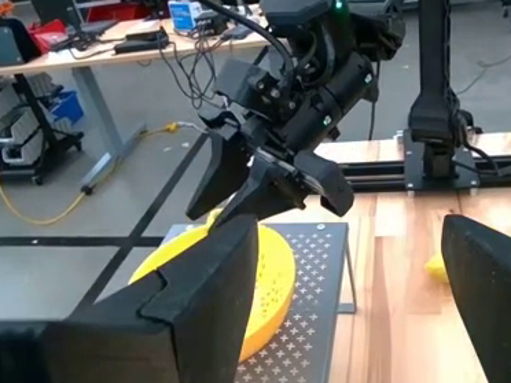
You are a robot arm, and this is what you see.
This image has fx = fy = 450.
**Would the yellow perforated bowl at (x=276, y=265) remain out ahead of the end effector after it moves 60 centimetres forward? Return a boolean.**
false

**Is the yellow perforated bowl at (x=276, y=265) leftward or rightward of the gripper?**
left

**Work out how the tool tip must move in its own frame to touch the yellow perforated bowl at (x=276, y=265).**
left by 4.3 centimetres, down by 16.4 centimetres, forward by 23.8 centimetres

